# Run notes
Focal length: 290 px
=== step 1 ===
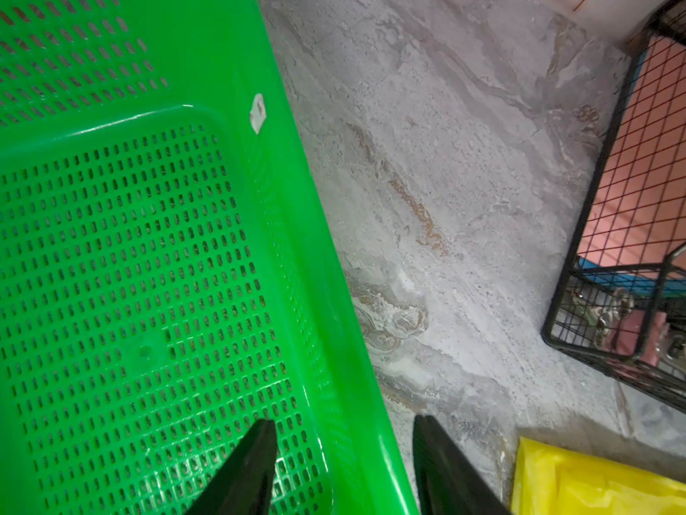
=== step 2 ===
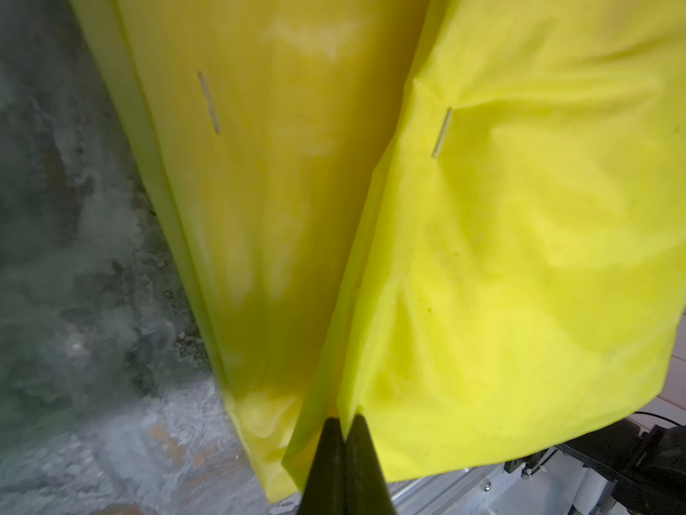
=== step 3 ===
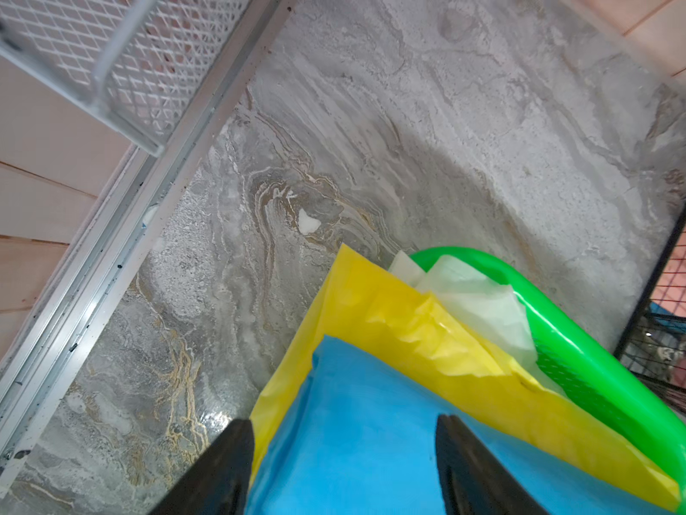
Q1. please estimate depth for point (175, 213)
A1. 9.6 inches

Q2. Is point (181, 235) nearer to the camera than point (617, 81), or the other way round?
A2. point (181, 235)

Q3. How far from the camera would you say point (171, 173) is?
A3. 10.0 inches

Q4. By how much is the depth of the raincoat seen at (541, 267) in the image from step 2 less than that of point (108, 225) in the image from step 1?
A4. 3.7 inches

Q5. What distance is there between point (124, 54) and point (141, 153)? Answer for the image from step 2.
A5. 0.8 inches

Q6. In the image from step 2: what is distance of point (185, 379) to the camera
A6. 4.0 inches

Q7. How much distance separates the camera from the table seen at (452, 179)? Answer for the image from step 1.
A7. 9.3 inches

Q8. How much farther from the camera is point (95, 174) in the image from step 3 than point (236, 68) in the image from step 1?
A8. 3.8 inches

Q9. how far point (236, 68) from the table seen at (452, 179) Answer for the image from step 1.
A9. 6.7 inches

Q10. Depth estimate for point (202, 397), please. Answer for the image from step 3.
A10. 9.5 inches

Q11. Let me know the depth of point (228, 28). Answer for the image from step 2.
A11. 2.9 inches

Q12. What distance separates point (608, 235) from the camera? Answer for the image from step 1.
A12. 8.7 inches

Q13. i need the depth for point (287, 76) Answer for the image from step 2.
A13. 3.1 inches

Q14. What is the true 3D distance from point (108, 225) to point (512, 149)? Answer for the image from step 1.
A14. 12.3 inches

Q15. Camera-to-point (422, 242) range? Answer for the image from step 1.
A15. 9.0 inches

